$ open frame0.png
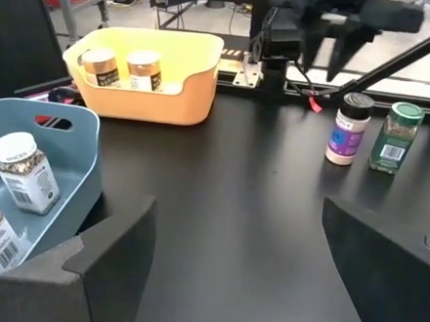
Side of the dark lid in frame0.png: right.
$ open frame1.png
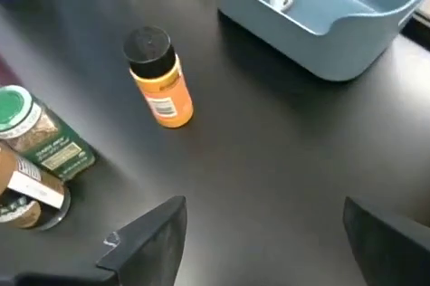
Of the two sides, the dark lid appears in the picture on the left.
